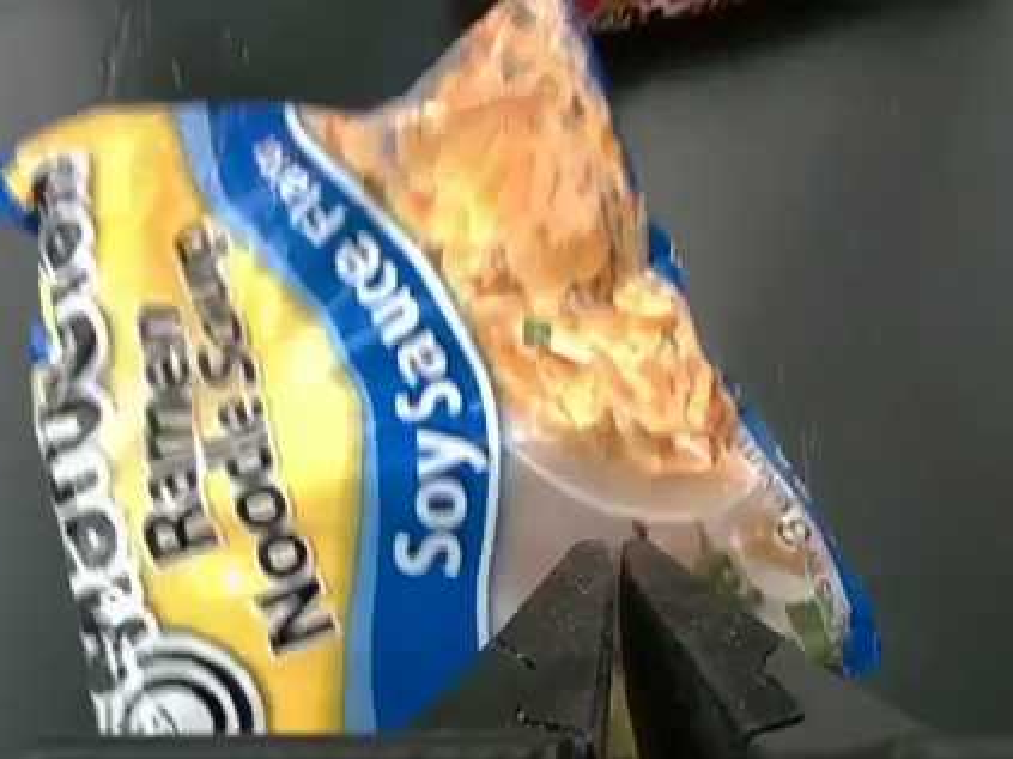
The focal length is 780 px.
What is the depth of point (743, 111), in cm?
17.2
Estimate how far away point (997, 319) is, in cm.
15.3
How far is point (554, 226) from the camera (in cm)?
11.5
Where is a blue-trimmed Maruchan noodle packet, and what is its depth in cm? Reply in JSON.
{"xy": [379, 391], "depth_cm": 10.7}
